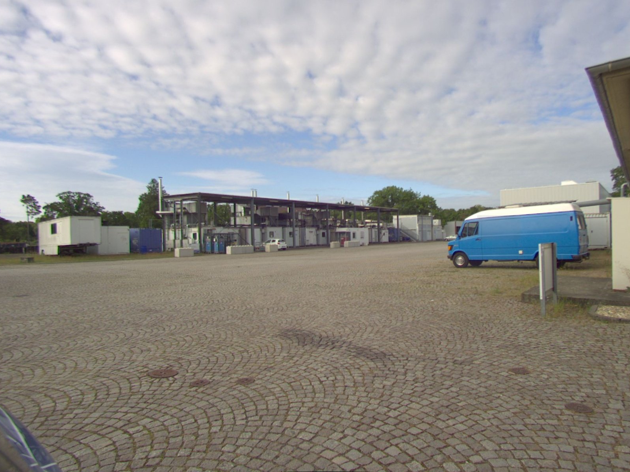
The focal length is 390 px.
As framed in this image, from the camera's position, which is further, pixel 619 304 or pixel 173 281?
pixel 173 281

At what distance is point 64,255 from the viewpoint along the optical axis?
38.8 m

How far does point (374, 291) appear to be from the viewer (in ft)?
36.4

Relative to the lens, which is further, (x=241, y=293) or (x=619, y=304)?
(x=241, y=293)

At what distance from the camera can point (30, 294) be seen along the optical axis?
1518 cm

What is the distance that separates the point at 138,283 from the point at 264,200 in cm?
3678

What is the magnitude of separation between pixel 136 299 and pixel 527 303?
10.6m

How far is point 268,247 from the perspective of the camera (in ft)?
167

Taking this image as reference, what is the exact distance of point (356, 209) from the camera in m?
69.9

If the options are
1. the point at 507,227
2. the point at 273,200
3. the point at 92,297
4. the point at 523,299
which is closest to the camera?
the point at 523,299

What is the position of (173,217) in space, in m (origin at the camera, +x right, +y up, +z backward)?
(-17.47, 2.21, -49.45)

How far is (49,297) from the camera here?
14081 mm

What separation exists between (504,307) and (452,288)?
123 inches

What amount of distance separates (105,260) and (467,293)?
35.6 meters

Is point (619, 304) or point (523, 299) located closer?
point (619, 304)

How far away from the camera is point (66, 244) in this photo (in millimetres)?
35706

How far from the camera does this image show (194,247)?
41.4m

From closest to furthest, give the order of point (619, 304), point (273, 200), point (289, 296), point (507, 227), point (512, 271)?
point (619, 304), point (289, 296), point (512, 271), point (507, 227), point (273, 200)

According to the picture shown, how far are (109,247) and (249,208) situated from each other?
799 inches

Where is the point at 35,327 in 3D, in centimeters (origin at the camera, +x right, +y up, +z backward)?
(-549, -175, -793)

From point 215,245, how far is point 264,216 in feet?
45.2

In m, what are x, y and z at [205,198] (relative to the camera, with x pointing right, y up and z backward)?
(-13.76, 4.57, -50.22)

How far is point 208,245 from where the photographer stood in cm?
4563
